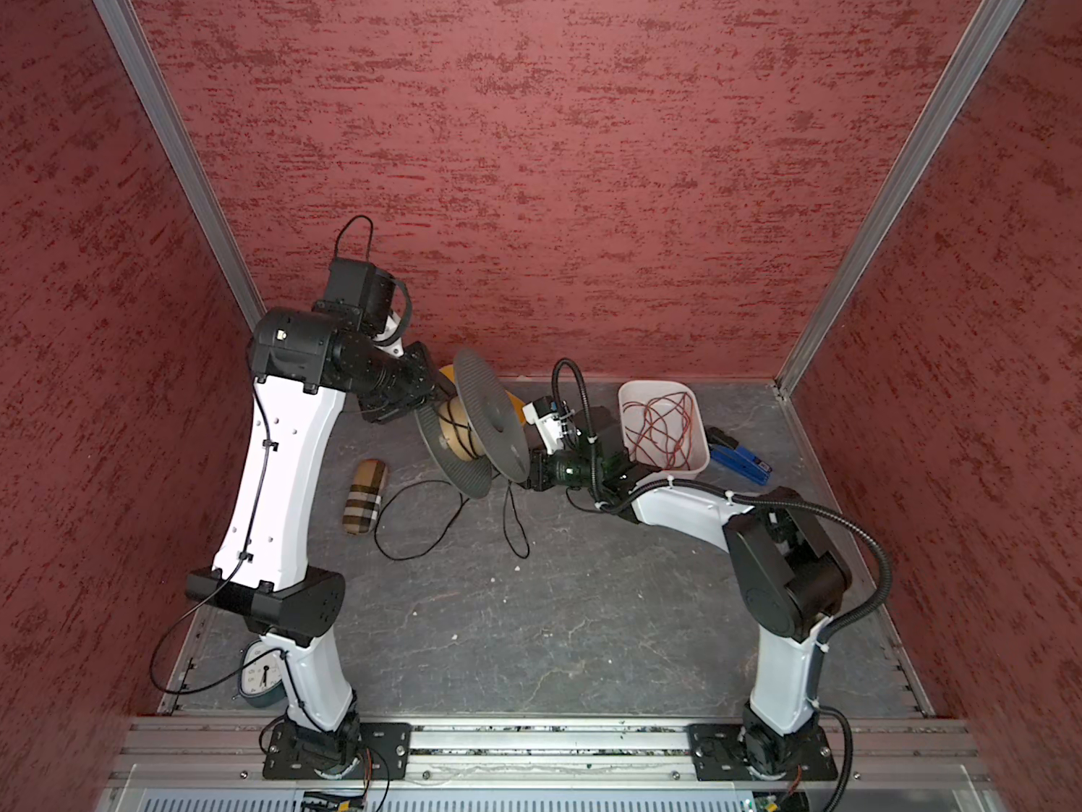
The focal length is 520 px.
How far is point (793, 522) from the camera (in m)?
0.536
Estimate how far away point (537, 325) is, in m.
1.143
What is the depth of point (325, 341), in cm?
44.1
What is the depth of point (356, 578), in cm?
93.5
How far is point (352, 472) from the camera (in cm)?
105.1
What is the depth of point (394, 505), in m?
1.029
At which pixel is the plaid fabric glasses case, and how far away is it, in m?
(369, 478), 1.018 m
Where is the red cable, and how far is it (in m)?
(669, 415), 1.164 m
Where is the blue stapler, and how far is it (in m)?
(737, 458), 1.061 m
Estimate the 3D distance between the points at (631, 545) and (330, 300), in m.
0.698
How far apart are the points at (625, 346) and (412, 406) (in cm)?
69.4
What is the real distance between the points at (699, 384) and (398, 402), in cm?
84.4
